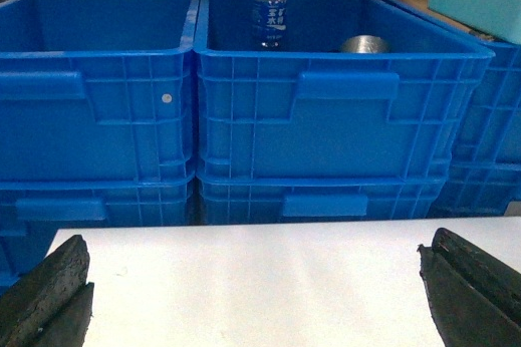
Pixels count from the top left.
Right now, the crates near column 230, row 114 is 35 centimeters from the gripper tips.
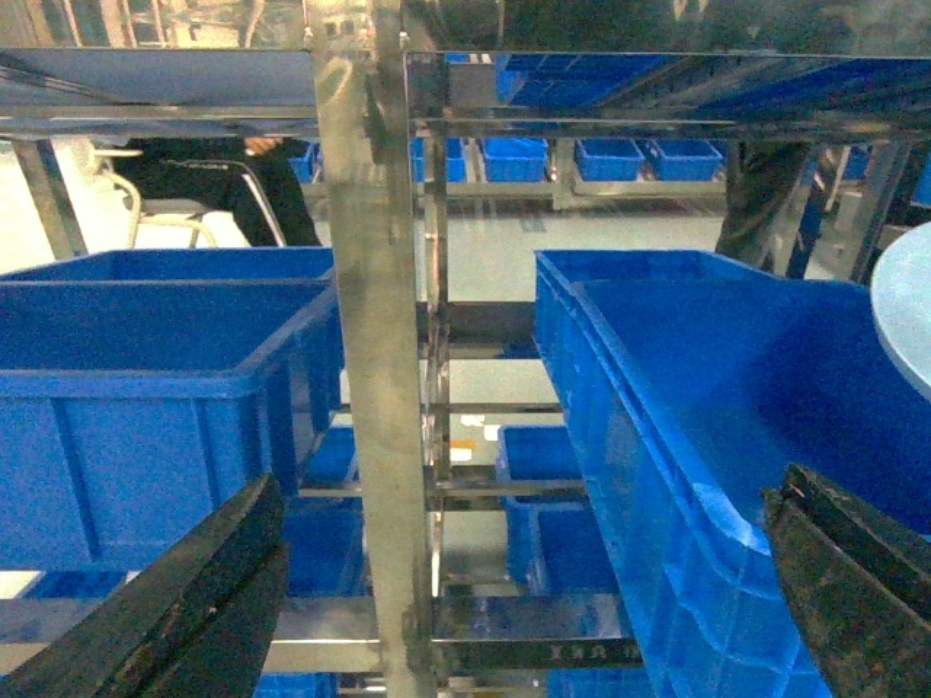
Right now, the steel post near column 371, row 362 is 21 centimeters from the gripper tips.
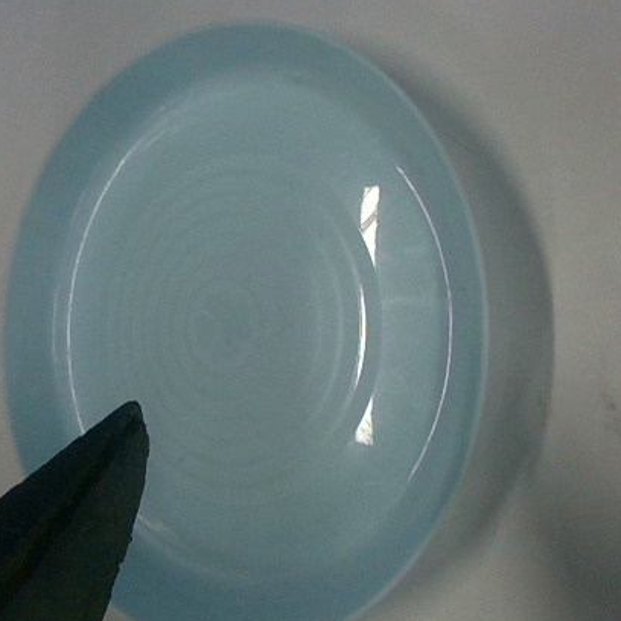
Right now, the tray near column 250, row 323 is 10 centimeters from the gripper tips.
